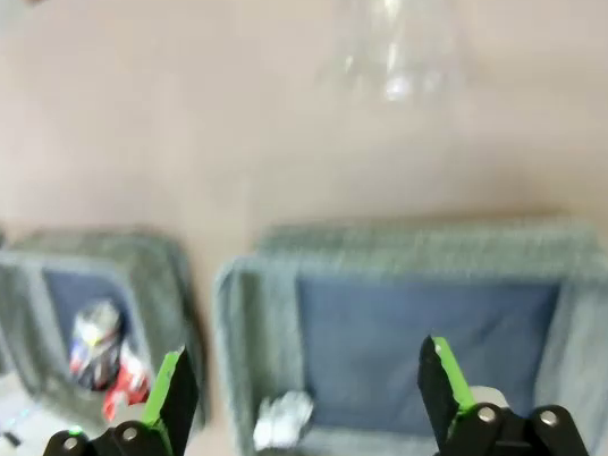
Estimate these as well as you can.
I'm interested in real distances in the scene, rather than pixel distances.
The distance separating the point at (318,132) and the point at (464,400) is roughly 24.1cm.
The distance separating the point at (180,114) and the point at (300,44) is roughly 12.3cm.
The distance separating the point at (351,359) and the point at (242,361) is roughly 9.1cm.
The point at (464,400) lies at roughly 9.7cm from the camera.
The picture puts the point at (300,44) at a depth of 29.4cm.
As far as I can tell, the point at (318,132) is 30.5cm from the camera.
